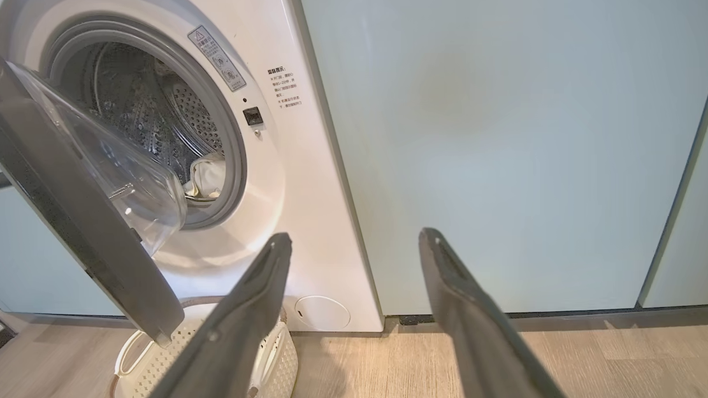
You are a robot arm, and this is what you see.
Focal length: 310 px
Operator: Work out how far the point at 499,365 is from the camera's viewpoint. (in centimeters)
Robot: The point at 499,365 has a depth from the camera of 6.1 cm.
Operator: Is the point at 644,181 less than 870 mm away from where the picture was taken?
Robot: yes
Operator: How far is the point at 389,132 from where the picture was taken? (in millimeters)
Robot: From where the picture was taken, the point at 389,132 is about 384 mm away.
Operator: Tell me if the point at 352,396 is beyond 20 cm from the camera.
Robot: yes
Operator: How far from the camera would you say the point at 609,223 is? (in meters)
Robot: The camera sees the point at 609,223 at a depth of 0.410 m.
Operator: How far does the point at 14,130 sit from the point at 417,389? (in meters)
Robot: Measured point to point, the point at 417,389 and the point at 14,130 are 0.608 m apart.
